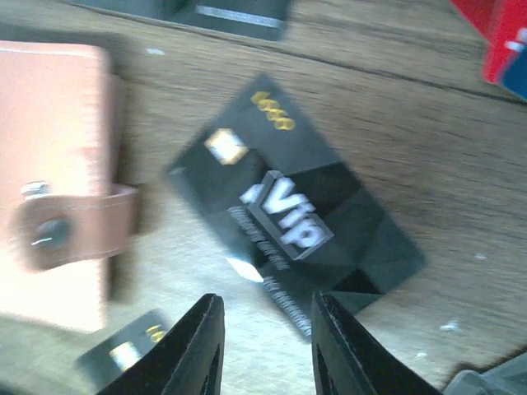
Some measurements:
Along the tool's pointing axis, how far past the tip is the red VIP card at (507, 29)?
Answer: roughly 31 millimetres
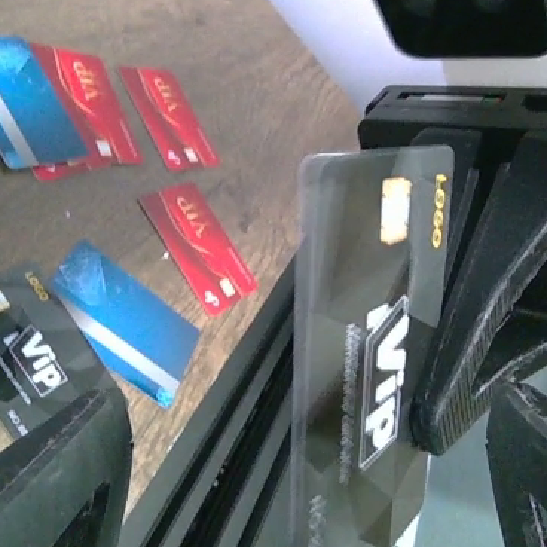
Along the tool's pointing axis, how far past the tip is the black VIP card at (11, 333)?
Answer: roughly 138 millimetres
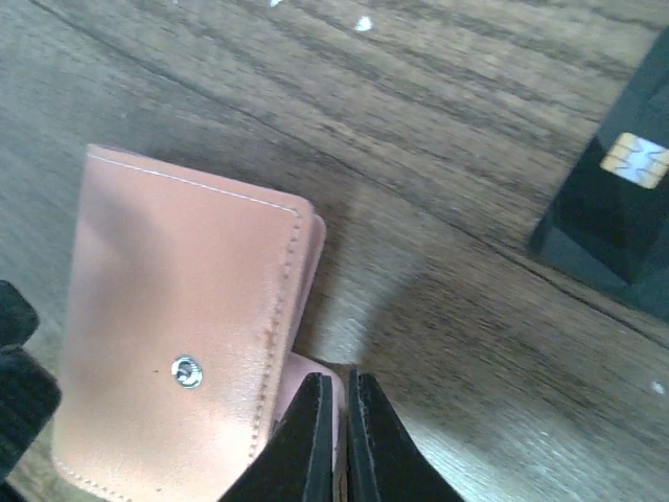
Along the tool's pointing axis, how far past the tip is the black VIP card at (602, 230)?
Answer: roughly 12 millimetres
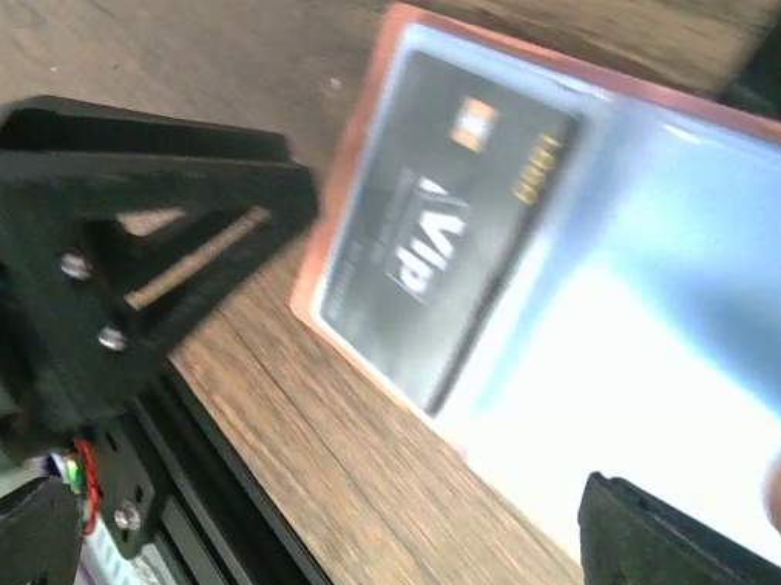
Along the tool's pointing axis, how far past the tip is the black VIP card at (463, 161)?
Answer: roughly 79 millimetres
